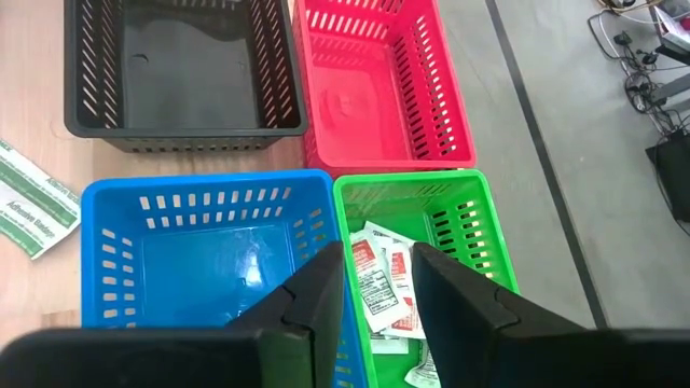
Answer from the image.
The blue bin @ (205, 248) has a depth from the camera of 21 centimeters.
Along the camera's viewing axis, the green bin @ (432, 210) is 27 centimeters out.
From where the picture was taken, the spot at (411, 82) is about 29 centimeters away.
